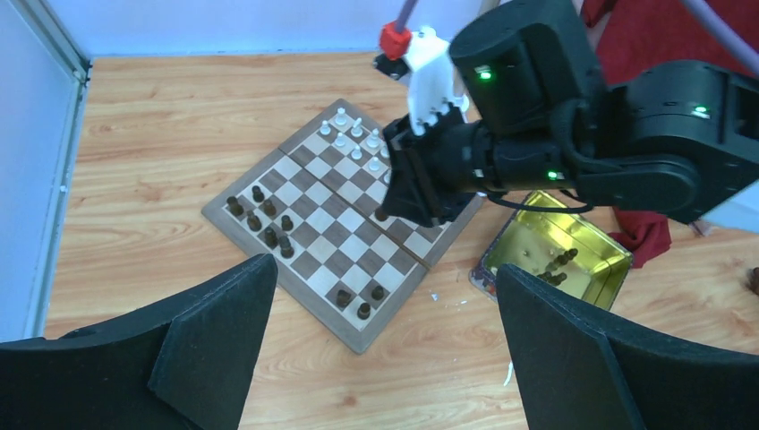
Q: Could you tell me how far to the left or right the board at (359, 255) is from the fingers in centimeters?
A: 4.0cm left.
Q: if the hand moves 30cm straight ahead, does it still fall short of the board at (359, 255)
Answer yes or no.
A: No.
